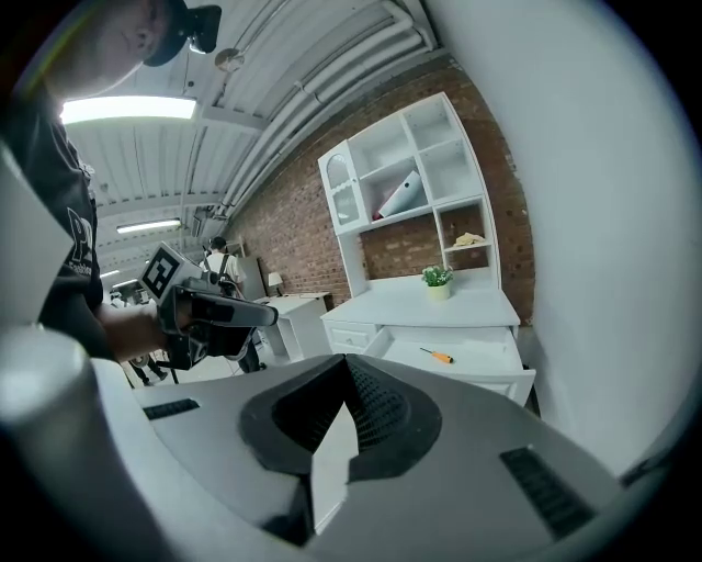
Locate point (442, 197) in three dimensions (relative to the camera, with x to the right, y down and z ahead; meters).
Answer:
(0.636, -0.526, 0.958)

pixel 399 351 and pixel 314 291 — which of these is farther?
pixel 314 291

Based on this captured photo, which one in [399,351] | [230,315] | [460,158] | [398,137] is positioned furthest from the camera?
[398,137]

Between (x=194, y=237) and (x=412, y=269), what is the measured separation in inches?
205.33

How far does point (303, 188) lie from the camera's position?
1785 millimetres

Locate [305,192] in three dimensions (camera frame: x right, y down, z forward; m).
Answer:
(-0.491, -0.968, 1.781)

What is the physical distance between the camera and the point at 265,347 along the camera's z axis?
7.356 feet

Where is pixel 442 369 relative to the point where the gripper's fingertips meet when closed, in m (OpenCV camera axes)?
(0.359, 0.295, 0.409)

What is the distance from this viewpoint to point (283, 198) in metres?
2.03

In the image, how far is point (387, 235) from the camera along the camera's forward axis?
1349 millimetres

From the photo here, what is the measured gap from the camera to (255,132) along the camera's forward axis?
1381 mm

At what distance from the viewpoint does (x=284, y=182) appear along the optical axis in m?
1.95

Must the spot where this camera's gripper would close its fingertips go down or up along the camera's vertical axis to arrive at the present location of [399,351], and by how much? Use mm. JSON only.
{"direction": "down", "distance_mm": 298}

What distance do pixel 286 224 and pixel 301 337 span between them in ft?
4.80

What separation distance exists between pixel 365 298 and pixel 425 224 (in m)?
0.72

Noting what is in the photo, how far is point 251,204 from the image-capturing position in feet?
8.45

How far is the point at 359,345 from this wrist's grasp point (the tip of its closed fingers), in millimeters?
872

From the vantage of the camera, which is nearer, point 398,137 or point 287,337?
point 398,137

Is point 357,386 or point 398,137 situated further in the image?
point 398,137

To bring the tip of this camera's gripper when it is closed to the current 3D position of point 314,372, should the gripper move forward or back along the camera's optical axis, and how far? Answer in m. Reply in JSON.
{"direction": "back", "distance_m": 0.025}

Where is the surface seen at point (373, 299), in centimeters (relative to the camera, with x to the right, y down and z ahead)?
(18.7, 17.0, 117.5)

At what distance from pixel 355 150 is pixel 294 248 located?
141.8 centimetres

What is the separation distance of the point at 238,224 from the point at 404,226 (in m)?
3.39

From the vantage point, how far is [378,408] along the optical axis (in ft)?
0.24

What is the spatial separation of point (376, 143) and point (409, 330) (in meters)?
1.33

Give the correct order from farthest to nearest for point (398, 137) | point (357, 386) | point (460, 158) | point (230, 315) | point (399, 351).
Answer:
1. point (398, 137)
2. point (460, 158)
3. point (399, 351)
4. point (230, 315)
5. point (357, 386)

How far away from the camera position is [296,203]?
190.5cm
